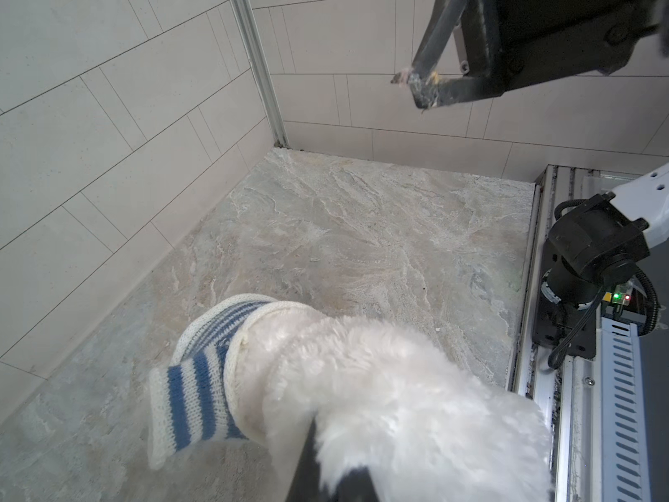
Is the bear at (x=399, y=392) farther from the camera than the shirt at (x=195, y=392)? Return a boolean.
false
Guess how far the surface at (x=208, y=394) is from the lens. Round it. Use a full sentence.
The surface at (x=208, y=394) appears at a camera distance of 17 cm.
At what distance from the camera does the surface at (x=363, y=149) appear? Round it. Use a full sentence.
The surface at (x=363, y=149) lies at roughly 83 cm from the camera.
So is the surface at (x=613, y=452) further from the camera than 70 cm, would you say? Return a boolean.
false
